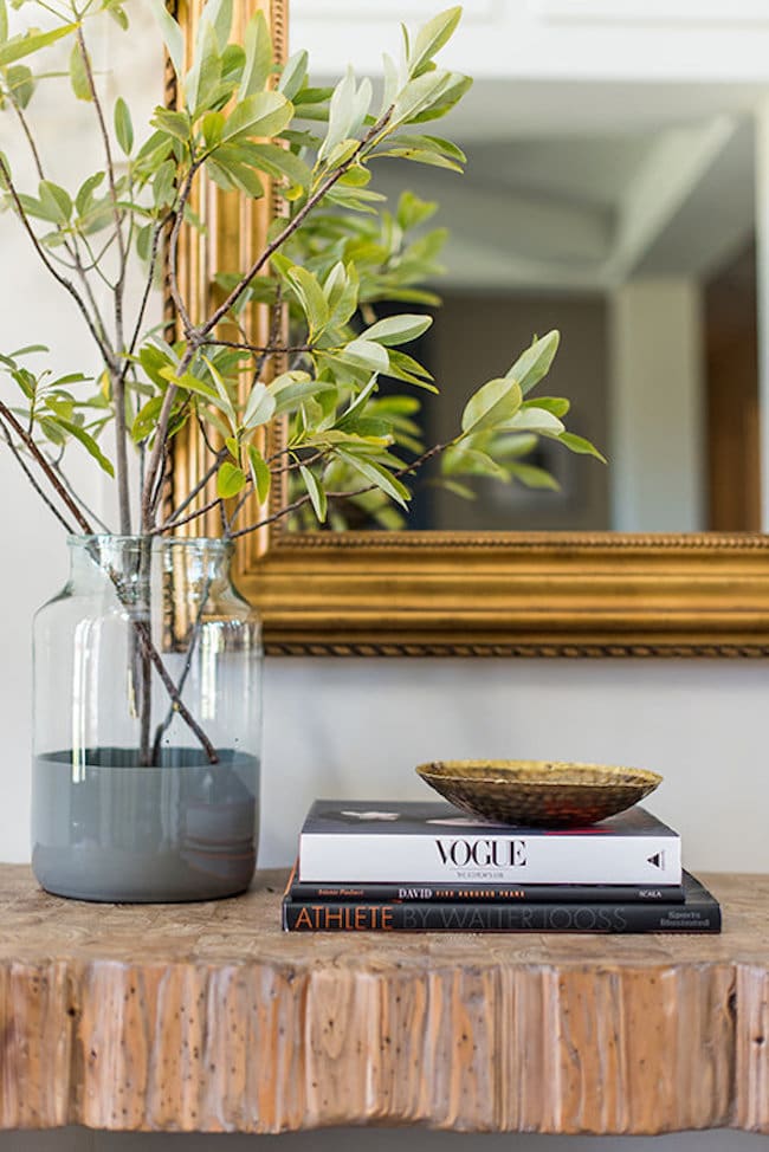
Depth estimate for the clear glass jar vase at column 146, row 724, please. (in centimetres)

I'd estimate 152.9 centimetres.

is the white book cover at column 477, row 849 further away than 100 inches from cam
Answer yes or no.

No.

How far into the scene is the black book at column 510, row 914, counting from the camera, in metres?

I'd estimate 1.416 metres.

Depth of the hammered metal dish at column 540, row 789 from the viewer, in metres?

I'd say 1.445 metres.

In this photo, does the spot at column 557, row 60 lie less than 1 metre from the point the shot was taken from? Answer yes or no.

No.

